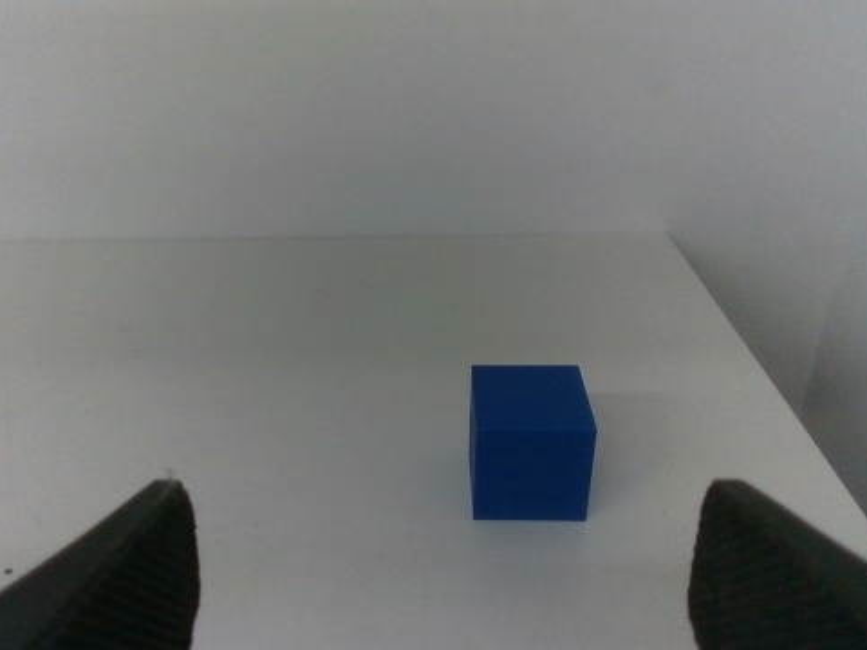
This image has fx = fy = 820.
### What lateral correction lines the TCP up with the blue cube?
(a) 4.4 cm to the right (b) 4.4 cm to the left
a

### Tell me the distance from the viewpoint to the blue cube.
(a) 33.3 cm (b) 3.8 cm (c) 7.8 cm (d) 16.1 cm
a

